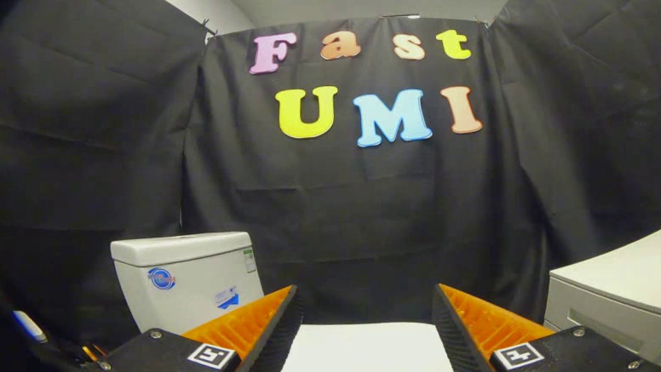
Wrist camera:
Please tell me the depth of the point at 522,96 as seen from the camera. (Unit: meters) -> 0.965 meters
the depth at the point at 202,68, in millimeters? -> 1470 millimeters
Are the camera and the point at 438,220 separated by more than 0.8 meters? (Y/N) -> Y
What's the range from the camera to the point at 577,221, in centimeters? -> 66.8 centimeters
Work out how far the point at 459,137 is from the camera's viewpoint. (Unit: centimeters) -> 115.0 centimeters
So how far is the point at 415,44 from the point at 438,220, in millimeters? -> 1129 millimeters
